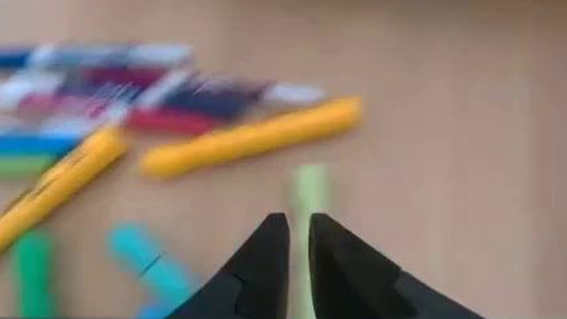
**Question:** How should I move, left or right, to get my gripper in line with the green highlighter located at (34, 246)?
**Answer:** left

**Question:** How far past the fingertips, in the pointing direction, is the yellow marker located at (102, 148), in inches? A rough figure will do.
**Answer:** 5 inches

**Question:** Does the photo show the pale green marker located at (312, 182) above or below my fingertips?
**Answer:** above

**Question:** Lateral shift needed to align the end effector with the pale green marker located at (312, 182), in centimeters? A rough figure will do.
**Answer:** right 2 centimeters

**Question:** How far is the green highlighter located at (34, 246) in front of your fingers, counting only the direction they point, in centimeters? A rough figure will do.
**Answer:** 11 centimeters

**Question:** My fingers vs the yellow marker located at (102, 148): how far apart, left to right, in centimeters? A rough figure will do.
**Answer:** left 10 centimeters

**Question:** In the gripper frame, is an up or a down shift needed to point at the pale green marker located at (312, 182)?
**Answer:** down

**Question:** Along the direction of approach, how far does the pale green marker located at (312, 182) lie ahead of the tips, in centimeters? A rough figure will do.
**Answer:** 15 centimeters

